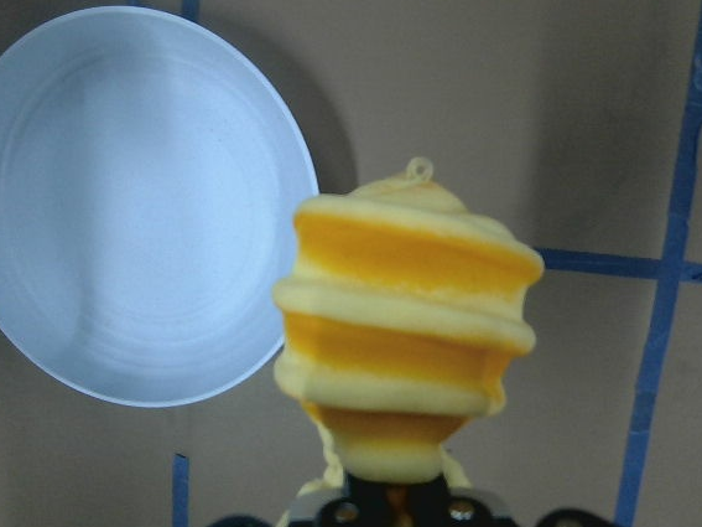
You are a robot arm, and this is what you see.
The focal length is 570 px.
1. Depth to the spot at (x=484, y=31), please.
Approx. 26.8 cm
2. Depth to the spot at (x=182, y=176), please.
Approx. 30.1 cm
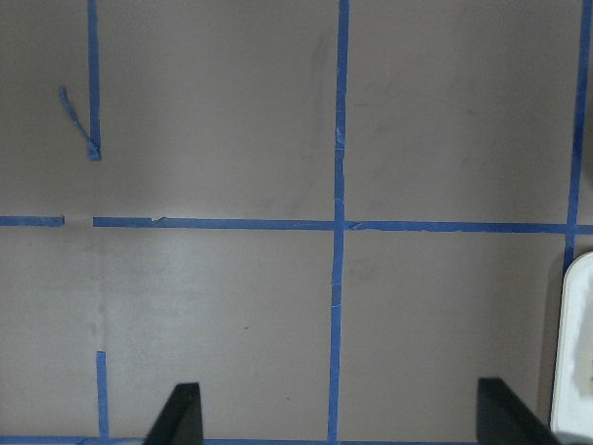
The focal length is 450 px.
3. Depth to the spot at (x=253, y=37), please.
Approx. 44.4 cm
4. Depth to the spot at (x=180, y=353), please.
Approx. 48.1 cm
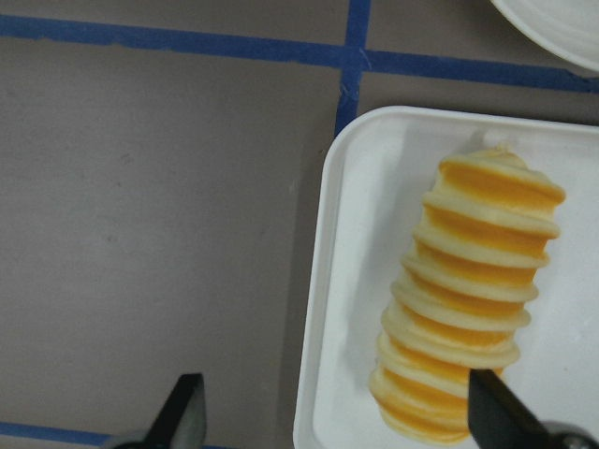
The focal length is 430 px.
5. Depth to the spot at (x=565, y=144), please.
Approx. 21.3 cm
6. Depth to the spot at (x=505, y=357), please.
Approx. 20.3 cm
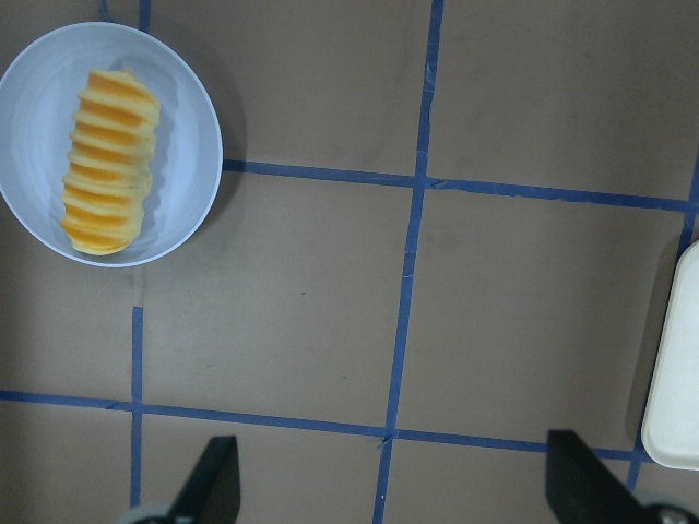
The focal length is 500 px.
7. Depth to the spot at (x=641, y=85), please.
Approx. 42.3 cm
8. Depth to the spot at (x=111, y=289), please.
Approx. 47.1 cm
